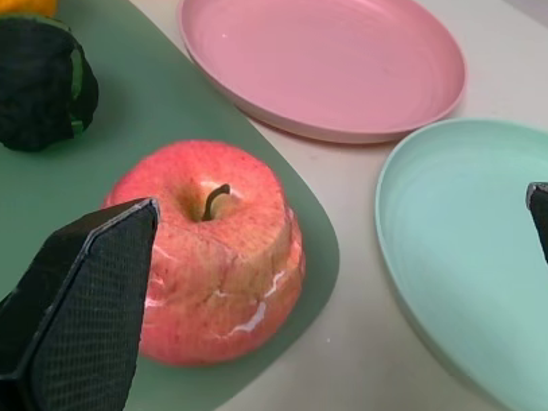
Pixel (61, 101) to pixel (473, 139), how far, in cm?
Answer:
about 22.3 cm
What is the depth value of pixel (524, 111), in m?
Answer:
about 0.357 m
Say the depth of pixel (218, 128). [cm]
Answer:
about 28.5 cm
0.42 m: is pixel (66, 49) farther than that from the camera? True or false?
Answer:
false
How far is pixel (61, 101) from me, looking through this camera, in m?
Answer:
about 0.226 m
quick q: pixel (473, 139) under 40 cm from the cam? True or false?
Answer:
true
